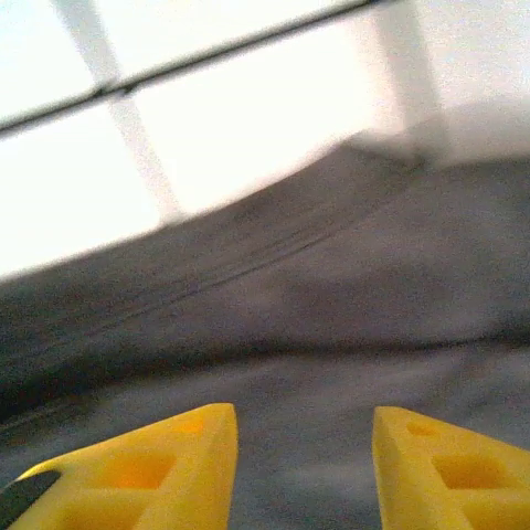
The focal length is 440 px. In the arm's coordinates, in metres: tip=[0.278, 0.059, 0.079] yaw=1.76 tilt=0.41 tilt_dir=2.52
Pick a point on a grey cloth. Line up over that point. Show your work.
Grey cloth: at (475, 297)
Going straight down, the gripper lands at: (243, 327)
Error right in the image: about 0.100 m
Error up in the image: about 0.004 m
Image right, in the arm's axes = (cos(yaw), sin(yaw)) = (cos(1.76), sin(1.76)) = (-0.188, 0.982)
Image up, in the arm's axes = (-sin(yaw), cos(yaw)) = (-0.982, -0.188)
Move = error right * image right + error up * image up = 0.100 * (-0.188, 0.982) + 0.004 * (-0.982, -0.188) = (-0.023, 0.097) m
New position = tip + move = (0.278, 0.059) + (-0.023, 0.097) = (0.255, 0.156) m
Distance to move = sqrt((-0.023)^2 + 0.097^2) = 0.100 m
Lined up before the move (within 0.02 m)? 0.100 >= 0.02, so no
